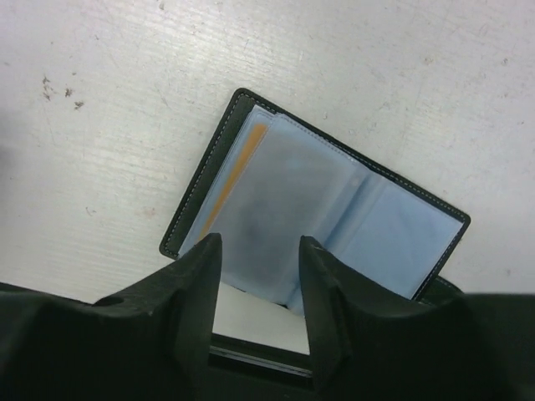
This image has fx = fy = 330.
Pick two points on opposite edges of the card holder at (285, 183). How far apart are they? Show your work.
Real span ≈ 15.4 cm
Edges: (198, 168), (426, 285)
Span in pixels = sqrt((426 - 198)^2 + (285 - 168)^2) = 256 px
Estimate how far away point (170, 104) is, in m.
0.173
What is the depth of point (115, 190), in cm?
18.3
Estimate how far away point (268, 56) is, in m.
0.170
